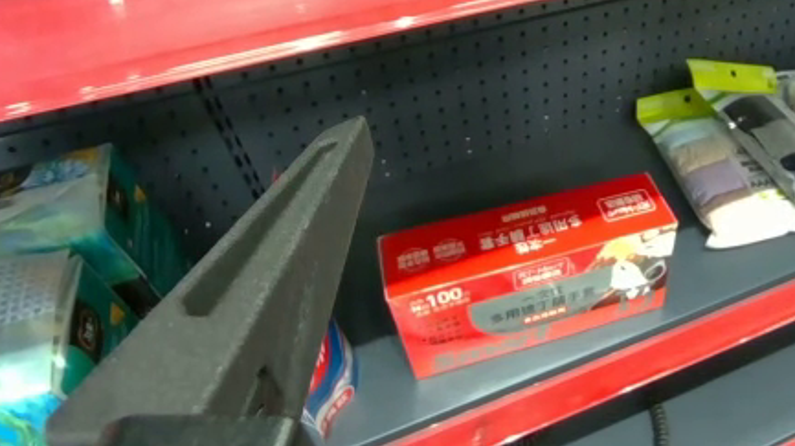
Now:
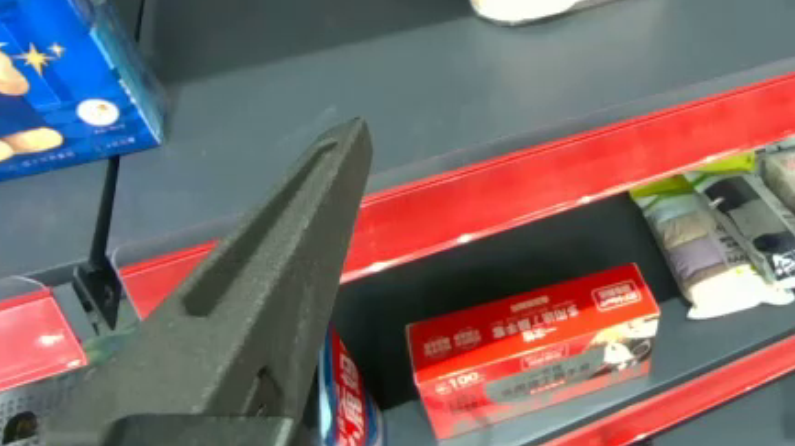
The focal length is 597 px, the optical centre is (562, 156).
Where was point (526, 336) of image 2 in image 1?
[519, 248]
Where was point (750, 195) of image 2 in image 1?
[774, 114]
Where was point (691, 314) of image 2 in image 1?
[710, 243]
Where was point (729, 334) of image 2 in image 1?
[755, 265]
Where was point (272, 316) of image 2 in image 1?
on the gripper
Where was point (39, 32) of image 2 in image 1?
out of view
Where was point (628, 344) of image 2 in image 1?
[640, 263]
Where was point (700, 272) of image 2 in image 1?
[720, 197]
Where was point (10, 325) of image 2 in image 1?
out of view
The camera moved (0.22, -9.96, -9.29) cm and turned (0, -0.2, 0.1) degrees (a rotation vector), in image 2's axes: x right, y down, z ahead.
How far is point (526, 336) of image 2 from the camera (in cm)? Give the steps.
In image 1: (519, 248)
Lens distortion: small
With the camera's turn undone = (519, 248) rotated by (0, 0.2, -0.1) degrees = (521, 248)
Disparity in y = 248 − 336 = -88 px
Pixels from centre = 248 − 156 = 92 px
Depth = (focal length × move down − pixels from centre × move ahead) / disparity = (597 × (-9.96) − 92 × (-9.29)) / (-88) = (-5946.12 − (-854.68)) / (-88) = -5091.44 / (-88) = 57.9 cm
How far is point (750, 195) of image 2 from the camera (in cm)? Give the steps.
In image 1: (774, 114)
Lens distortion: small
With the camera's turn undone = (774, 114) rotated by (0, 0.2, -0.1) degrees = (776, 114)
Disparity in y = 114 − 195 = -81 px
Pixels from centre = 114 − 156 = -42 px
Depth = (focal length × move down − pixels from centre × move ahead) / disparity = (597 × (-9.96) − (-42) × (-9.29)) / (-81) = (-5946.12 − 390.18) / (-81) = -6336.3 / (-81) = 78.2 cm
